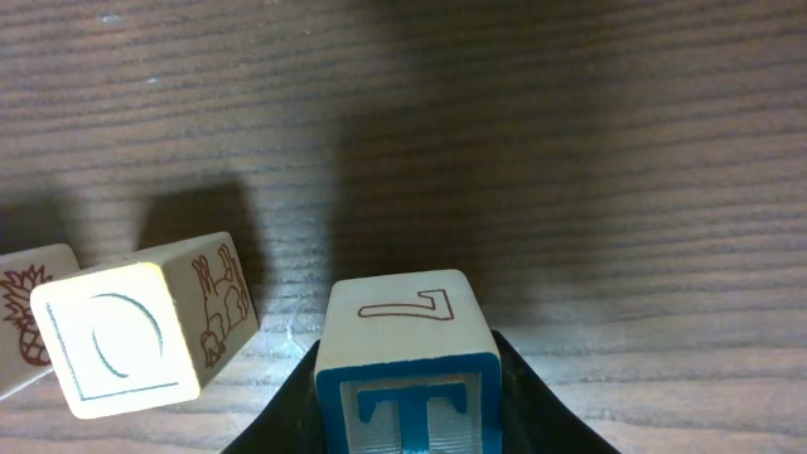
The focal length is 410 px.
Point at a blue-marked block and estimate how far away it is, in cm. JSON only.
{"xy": [407, 372], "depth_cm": 7.0}
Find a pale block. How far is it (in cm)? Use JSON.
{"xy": [146, 319], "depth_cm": 8.0}
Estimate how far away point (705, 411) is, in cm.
10.8
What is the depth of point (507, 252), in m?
0.104
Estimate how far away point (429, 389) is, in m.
0.071
